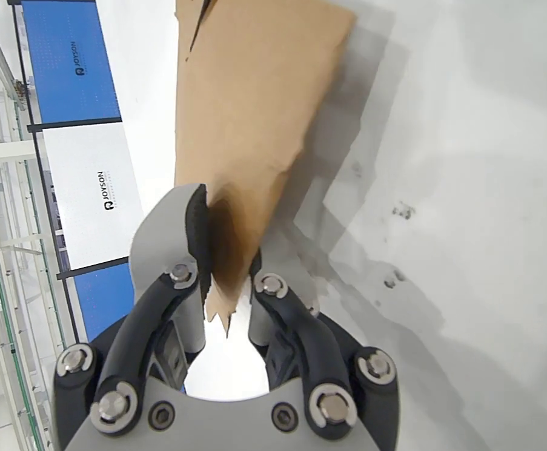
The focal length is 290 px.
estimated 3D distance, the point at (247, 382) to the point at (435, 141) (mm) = 186
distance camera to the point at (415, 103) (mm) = 71
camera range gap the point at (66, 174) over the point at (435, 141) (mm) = 2196
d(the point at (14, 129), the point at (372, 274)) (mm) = 6188
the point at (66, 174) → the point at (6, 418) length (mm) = 4602
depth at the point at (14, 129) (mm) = 4107
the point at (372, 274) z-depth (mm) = 92
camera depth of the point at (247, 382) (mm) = 197
